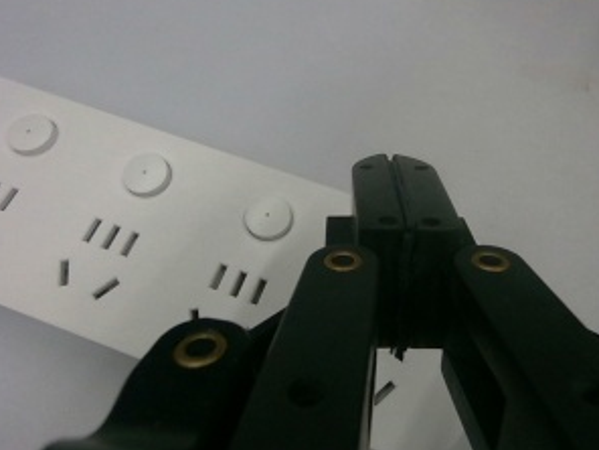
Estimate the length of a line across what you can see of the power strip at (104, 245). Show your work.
Physical span ≈ 6.9 cm
Opposite edges: (75, 334), (145, 128)
Span in the image = √((145 - 75)² + (334 - 128)²) = 218 px
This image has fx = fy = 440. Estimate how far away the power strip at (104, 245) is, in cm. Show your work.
Distance = focal length · physical span / span in the image = 440 · 6.9 / 218 = 13.9 cm
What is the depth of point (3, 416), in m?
0.141
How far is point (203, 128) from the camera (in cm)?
18.7
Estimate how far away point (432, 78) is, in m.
0.204
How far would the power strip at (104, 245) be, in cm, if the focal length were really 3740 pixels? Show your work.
Distance = focal length · physical span / span in the image = 3740 · 6.9 / 218 = 118.4 cm
